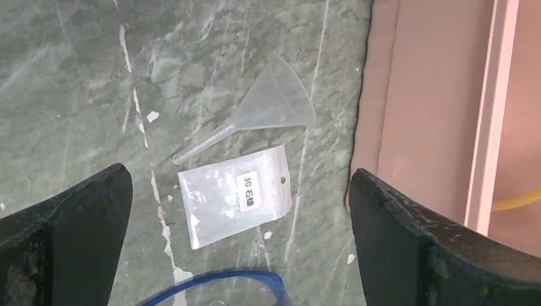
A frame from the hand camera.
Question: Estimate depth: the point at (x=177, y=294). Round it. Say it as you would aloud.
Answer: Thirteen inches

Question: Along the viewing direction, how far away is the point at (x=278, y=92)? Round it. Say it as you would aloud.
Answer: Fourteen inches

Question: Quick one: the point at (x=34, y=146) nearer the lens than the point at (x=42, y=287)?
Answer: No

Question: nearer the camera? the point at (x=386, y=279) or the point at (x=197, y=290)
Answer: The point at (x=386, y=279)

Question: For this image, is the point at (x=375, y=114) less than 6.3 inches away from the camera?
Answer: No

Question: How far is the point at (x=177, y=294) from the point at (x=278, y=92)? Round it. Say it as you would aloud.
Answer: Seven inches

